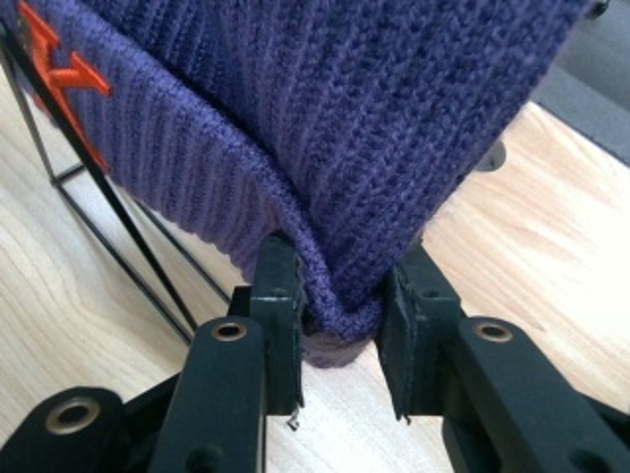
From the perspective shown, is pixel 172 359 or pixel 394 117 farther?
pixel 172 359

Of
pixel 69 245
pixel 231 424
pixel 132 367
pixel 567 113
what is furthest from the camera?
pixel 567 113

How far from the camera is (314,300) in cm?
8.3

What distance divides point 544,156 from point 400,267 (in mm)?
325

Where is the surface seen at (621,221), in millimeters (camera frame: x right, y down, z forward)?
(235, -11, 334)

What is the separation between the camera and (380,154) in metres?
0.065

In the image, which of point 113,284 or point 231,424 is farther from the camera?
point 113,284

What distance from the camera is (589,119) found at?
1250mm

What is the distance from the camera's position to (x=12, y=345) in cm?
22.5

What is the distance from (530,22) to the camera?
0.053m

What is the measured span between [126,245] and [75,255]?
30 millimetres

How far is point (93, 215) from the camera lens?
0.871ft

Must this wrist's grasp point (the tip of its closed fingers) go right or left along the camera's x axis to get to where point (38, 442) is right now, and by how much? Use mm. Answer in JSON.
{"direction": "left", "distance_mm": 38}

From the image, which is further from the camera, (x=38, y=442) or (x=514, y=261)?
(x=514, y=261)

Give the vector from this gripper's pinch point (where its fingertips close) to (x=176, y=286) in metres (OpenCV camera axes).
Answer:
(-0.089, 0.024, 0.142)

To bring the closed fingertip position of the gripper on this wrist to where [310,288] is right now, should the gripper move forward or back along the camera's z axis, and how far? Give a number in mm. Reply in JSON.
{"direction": "back", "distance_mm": 29}

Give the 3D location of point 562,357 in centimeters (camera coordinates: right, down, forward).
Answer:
(15.7, 7.7, 27.6)

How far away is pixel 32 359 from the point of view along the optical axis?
22.4 centimetres

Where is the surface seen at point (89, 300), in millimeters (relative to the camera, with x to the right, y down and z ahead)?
(-130, 37, 242)

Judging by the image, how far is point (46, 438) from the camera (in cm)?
5.0

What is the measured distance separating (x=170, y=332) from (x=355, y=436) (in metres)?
0.118

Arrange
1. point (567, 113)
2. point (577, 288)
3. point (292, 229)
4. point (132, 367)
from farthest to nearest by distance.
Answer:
1. point (567, 113)
2. point (577, 288)
3. point (132, 367)
4. point (292, 229)

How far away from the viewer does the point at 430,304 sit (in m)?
0.071

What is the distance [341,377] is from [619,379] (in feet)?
0.589

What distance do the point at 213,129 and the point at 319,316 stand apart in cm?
4.1

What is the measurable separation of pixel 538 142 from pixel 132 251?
1.062 feet

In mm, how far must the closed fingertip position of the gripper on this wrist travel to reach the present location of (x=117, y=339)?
177
